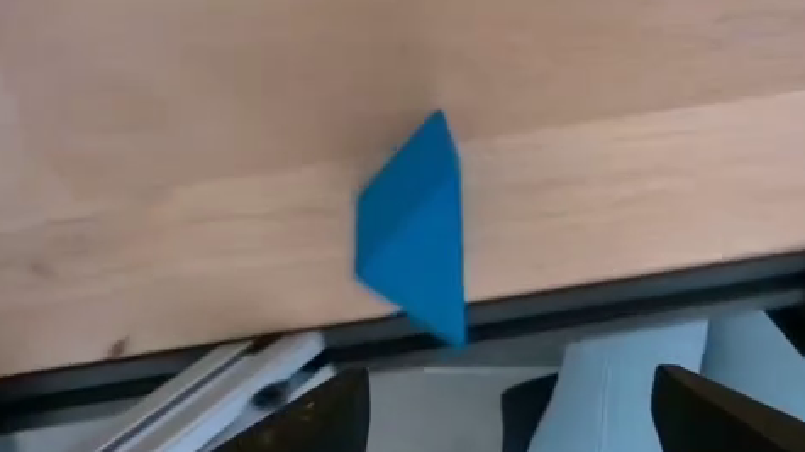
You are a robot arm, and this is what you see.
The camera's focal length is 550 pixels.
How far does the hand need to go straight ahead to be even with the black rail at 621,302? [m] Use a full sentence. Ignoring sideways offset, the black rail at 621,302 is ahead of the fingertips along the approach axis by 0.047 m.
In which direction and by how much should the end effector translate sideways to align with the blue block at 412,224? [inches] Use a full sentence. The side-to-side move that centers the gripper on the blue block at 412,224 is 0.7 in to the left.
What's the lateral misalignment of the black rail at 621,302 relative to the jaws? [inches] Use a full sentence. To line the gripper up with the black rail at 621,302, it needs to move 1.4 in to the right.
